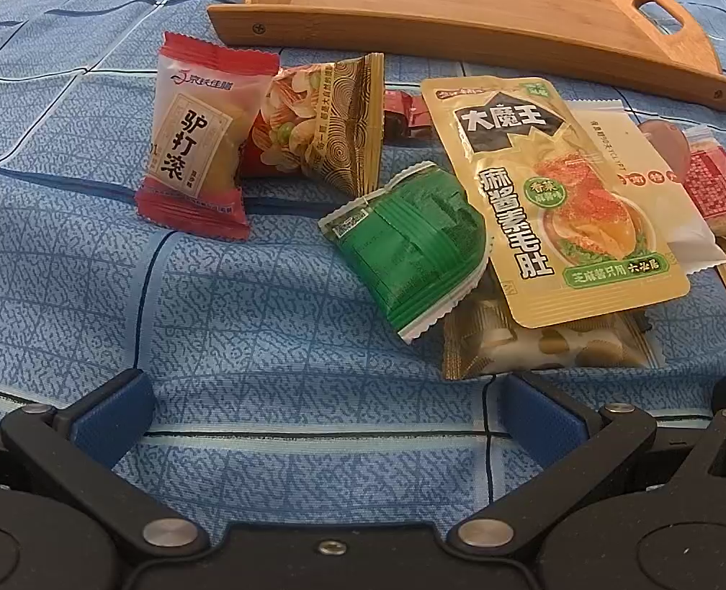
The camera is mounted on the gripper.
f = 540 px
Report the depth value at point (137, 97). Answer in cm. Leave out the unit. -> 24.4
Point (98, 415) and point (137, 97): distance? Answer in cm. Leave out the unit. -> 20.0
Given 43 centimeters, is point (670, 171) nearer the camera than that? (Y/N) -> Y.
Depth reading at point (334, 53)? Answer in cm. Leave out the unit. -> 29.4
